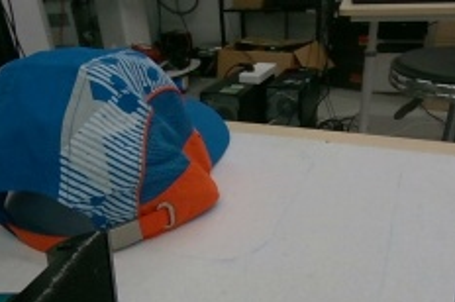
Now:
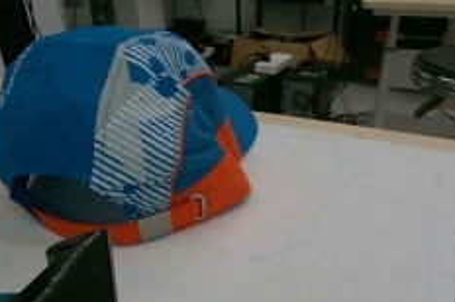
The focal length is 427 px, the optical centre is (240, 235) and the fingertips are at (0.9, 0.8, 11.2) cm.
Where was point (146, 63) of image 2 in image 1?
[107, 82]
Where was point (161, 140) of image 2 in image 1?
[125, 153]
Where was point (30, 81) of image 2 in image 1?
out of view
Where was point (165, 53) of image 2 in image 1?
[128, 71]
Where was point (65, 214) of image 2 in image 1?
[38, 228]
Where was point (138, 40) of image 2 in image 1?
[100, 60]
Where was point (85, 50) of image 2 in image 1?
[49, 71]
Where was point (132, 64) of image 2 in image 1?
[95, 84]
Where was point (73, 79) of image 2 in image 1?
[38, 100]
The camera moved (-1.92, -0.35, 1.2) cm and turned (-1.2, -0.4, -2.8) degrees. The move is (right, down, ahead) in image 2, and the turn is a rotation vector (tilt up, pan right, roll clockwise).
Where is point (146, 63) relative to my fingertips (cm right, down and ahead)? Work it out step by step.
Match in image 1: (107, 82)
Lens distortion: small
Without the rotation = (107, 82) rotated by (1.2, 0.4, 2.8) degrees = (117, 66)
Parallax in x = 117 - 146 = -29 px
Pixels from centre = 117 - 240 = -123 px
Depth = (focal length * move right - pixels from centre * move ahead) / parallax = (427 * (-1.92) - (-123) * 1.2) / (-29) = (-819.84 - (-147.6)) / (-29) = -672.24 / (-29) = 23.2 cm
Right of the camera = (x - centre x) * depth / focal length = (146 - 240) * 23.2 / 427 = -5.1 cm
Down from the camera = (y - centre y) * depth / focal length = (63 - 235) * 23.2 / 427 = -9.3 cm
From the fingertips = (right, down, depth) - fingertips = (-5.1, -9.3, 23.2) - (0.9, 0.8, 11.2) = (-6.0, -10.1, 12.0) cm
Between the fingers? no
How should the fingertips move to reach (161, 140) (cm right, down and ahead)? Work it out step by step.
Match in image 1: (125, 153)
Lens distortion: small
Without the rotation = (125, 153) rotated by (1.2, 0.4, 2.8) degrees = (132, 138)
Parallax in x = 132 - 161 = -29 px
Pixels from centre = 132 - 240 = -108 px
Depth = (focal length * move right - pixels from centre * move ahead) / parallax = (427 * (-1.92) - (-108) * 1.2) / (-29) = (-819.84 - (-129.6)) / (-29) = -690.24 / (-29) = 23.8 cm
Right of the camera = (x - centre x) * depth / focal length = (161 - 240) * 23.8 / 427 = -4.4 cm
Down from the camera = (y - centre y) * depth / focal length = (140 - 235) * 23.8 / 427 = -5.3 cm
From the fingertips = (right, down, depth) - fingertips = (-4.4, -5.3, 23.8) - (0.9, 0.8, 11.2) = (-5.3, -6.1, 12.6) cm
Between the fingers? no
